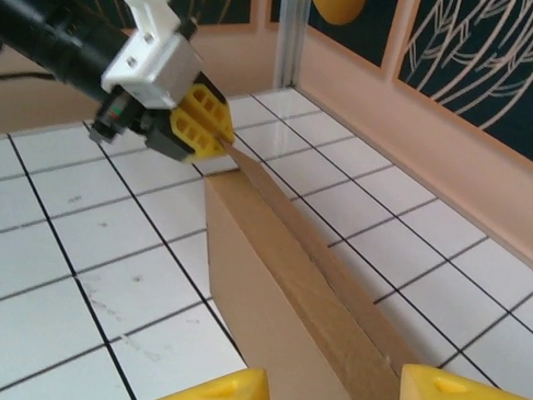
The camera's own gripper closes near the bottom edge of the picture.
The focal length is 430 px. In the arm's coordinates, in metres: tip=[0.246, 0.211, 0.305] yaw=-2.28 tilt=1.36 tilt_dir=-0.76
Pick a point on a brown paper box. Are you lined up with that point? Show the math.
Brown paper box: at (289, 301)
Where the gripper would land if lowered vertically: below the image
Error right in the image: about -0.001 m
Error up in the image: about 0.138 m
Image right, in the arm's axes = (cos(yaw), sin(yaw)) = (cos(-2.28), sin(-2.28)) = (-0.651, -0.759)
Image up, in the arm's axes = (-sin(yaw), cos(yaw)) = (0.759, -0.651)
Move = error right * image right + error up * image up = -0.001 * (-0.651, -0.759) + 0.138 * (0.759, -0.651) = (0.105, -0.089) m
Goal = tip + move = (0.246, 0.211) + (0.105, -0.089) = (0.351, 0.122) m
Distance to move = sqrt(0.105^2 + (-0.089)^2) = 0.138 m
Lined up (within 0.02 m)? 0.138 >= 0.02, so no
